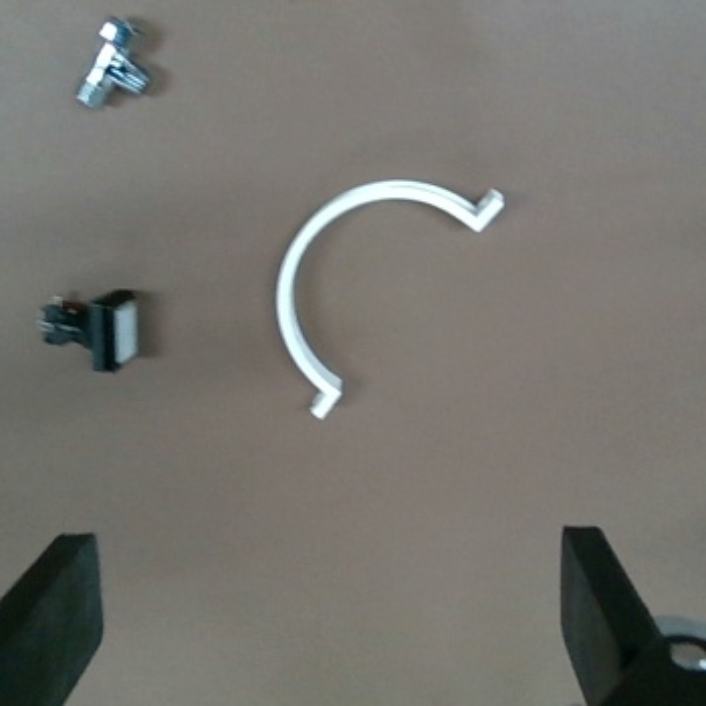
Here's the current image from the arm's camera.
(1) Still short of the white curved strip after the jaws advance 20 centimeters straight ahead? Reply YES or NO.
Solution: YES
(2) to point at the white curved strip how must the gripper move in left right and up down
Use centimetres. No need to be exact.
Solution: Right 7 centimeters, up 6 centimeters
